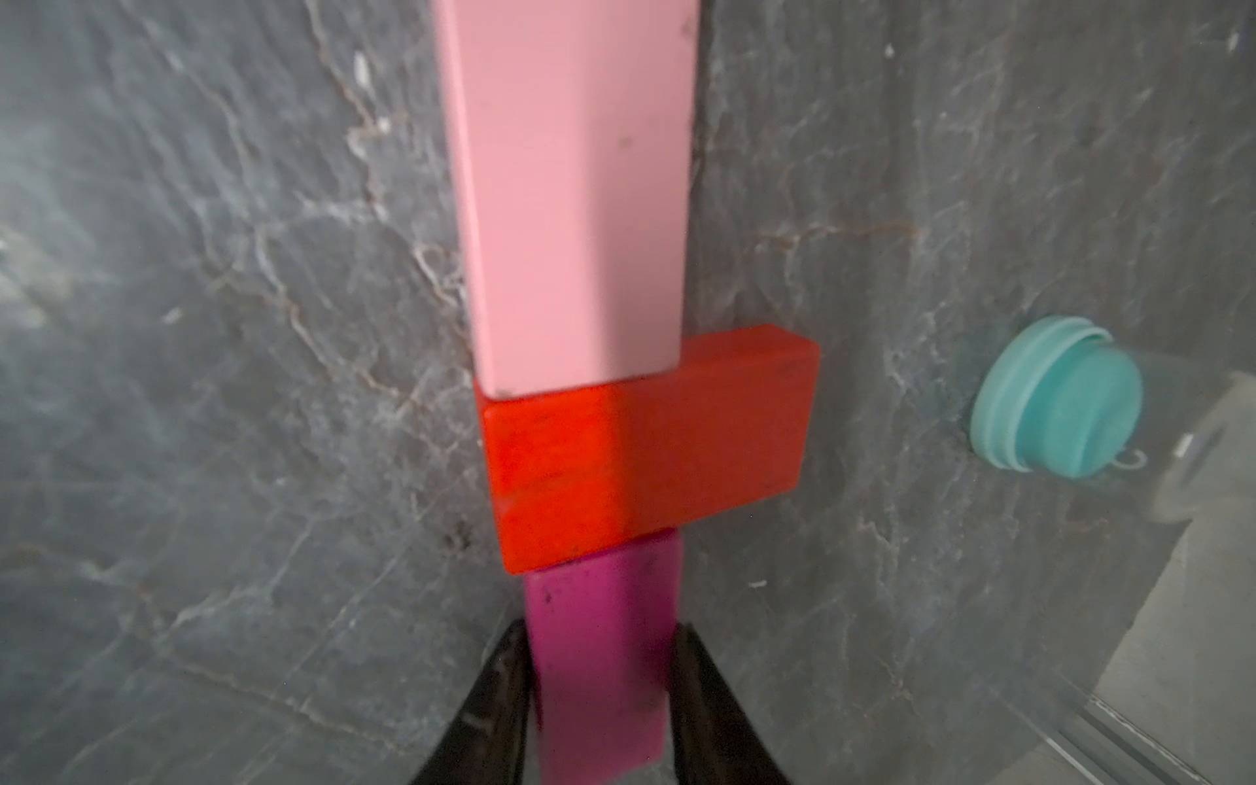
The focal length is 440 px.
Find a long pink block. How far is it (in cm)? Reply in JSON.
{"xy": [569, 77], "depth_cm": 5.0}
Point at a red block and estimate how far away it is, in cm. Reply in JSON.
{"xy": [617, 462], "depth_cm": 6.8}
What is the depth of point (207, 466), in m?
0.062
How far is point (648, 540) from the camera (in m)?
0.079
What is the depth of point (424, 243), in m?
0.062
